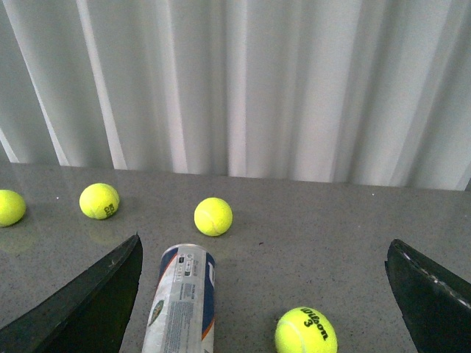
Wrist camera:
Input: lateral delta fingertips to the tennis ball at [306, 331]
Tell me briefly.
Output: That's 0.066 metres right.
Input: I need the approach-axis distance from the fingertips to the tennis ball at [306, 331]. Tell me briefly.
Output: 0.110 metres.
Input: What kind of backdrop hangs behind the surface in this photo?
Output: Pale, pleated curtains
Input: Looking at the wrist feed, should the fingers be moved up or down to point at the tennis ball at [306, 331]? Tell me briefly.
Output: Down from the camera's view.
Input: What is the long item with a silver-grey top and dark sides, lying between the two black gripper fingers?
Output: It is a long, rounded object with a silver-grey top panel and dark sides, though its exact use isn't clear.
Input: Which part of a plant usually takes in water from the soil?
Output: The roots
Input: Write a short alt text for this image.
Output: A robot gripper's view of yellow-green balls and a long grey object on a dark surface in front of pale curtains.
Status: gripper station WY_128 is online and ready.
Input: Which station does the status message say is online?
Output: WY_128
